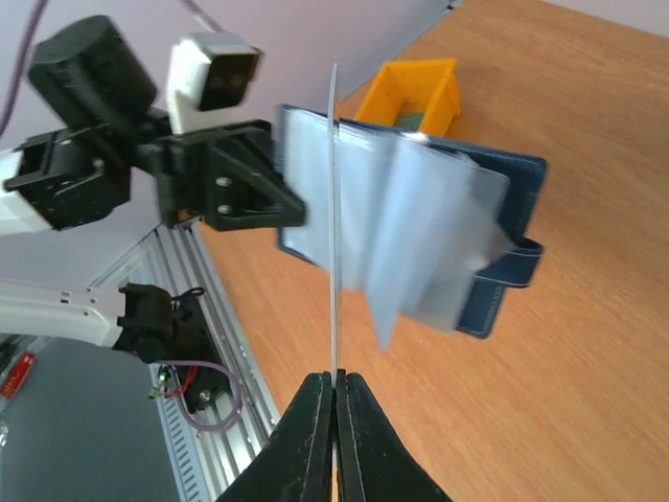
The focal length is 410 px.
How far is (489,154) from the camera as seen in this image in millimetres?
190

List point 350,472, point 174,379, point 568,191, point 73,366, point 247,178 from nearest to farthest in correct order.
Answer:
1. point 350,472
2. point 247,178
3. point 568,191
4. point 174,379
5. point 73,366

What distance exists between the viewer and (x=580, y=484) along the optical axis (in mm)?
363

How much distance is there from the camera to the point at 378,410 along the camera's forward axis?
0.073 metres

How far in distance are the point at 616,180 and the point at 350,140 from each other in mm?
414

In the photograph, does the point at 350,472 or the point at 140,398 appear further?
the point at 140,398

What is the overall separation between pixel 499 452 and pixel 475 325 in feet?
0.831

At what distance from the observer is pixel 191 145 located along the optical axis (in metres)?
0.266

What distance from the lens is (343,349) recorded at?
1.736ft

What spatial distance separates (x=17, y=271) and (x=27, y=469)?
339 millimetres

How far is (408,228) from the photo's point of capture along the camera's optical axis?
207mm

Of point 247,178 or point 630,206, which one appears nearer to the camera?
point 247,178

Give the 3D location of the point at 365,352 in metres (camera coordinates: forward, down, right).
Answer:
(0.513, 0.131, 0.042)

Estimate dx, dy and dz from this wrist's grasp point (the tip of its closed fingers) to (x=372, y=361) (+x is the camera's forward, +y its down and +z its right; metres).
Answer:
(0.409, 0.105, 0.050)

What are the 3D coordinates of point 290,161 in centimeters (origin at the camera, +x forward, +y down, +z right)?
(25.7, -5.4, -2.6)

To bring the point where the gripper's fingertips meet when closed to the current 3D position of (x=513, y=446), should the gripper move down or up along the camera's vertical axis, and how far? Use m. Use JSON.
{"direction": "down", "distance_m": 0.160}

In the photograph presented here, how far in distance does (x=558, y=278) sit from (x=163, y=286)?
62.9 centimetres

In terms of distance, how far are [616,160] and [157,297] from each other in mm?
603

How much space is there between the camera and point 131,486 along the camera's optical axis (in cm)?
56.8

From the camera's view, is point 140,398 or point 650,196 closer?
point 650,196

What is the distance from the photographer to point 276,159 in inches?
10.51

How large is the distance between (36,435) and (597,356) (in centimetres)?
85.8

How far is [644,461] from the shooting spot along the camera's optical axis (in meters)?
0.352

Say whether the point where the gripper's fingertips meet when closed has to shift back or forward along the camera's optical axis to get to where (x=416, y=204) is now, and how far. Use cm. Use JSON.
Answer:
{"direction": "forward", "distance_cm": 10.6}

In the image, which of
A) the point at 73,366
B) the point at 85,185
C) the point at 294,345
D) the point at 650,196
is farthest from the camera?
the point at 73,366

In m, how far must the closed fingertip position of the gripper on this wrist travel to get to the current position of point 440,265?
0.126

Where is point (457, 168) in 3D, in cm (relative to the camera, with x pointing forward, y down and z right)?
(18.7, -3.6, 5.7)
